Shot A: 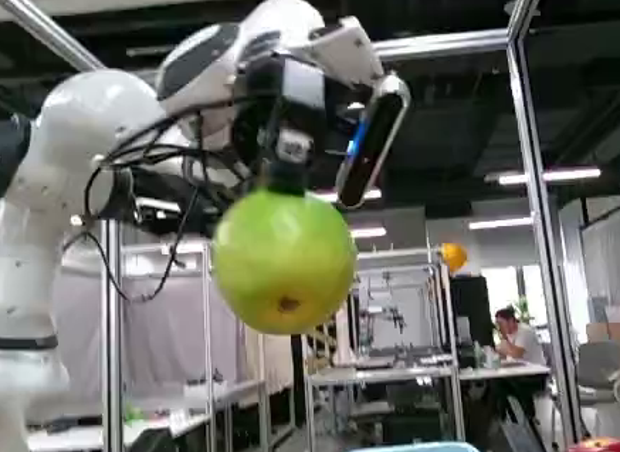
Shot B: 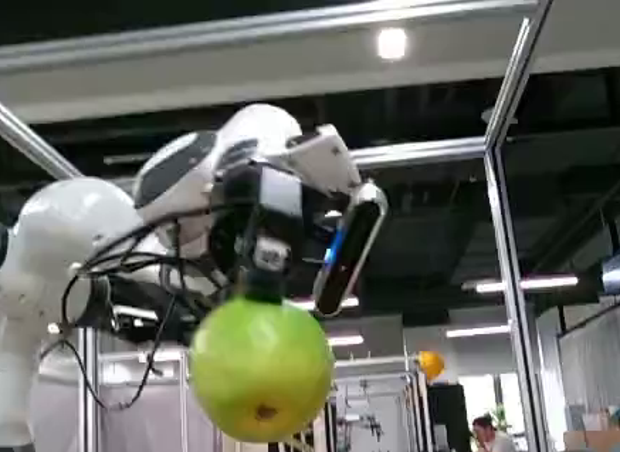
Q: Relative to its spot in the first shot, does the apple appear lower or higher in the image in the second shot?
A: Lower
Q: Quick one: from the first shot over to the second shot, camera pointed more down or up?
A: Up
